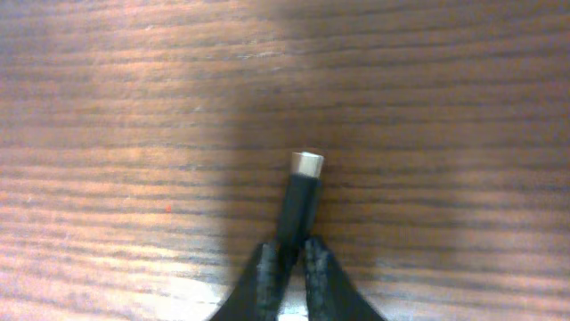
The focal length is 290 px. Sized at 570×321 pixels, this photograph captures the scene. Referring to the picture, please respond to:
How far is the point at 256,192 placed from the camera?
0.10m

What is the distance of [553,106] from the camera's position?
8.5cm

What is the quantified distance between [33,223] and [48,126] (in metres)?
0.04

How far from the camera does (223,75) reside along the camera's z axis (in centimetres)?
9.8

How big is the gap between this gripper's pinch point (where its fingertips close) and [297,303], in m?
0.02

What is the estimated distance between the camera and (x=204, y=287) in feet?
0.34

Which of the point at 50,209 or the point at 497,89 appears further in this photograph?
the point at 50,209

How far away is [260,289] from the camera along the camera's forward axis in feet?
0.21

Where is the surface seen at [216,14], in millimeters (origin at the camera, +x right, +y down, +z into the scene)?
(-22, -49, 98)

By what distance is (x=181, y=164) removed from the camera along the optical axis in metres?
0.10

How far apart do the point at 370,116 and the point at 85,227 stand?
11.0 cm

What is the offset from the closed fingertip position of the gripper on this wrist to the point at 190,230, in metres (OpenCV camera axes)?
(-0.032, -0.010, 0.007)

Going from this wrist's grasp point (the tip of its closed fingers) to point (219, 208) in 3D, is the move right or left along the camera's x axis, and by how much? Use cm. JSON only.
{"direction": "left", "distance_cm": 2.1}

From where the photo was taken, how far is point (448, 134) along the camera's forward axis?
0.293ft

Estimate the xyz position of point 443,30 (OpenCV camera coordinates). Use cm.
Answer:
(5.0, -4.0, 8.8)

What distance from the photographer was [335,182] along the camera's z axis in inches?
3.72

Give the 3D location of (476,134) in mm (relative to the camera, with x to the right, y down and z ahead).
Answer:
(60, -8, 88)

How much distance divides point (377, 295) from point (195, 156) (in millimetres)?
77

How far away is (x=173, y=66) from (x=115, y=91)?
0.02 meters

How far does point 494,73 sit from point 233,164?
87mm

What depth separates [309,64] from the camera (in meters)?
0.09

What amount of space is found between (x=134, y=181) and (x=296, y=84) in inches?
2.64

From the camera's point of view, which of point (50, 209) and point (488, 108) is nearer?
point (488, 108)
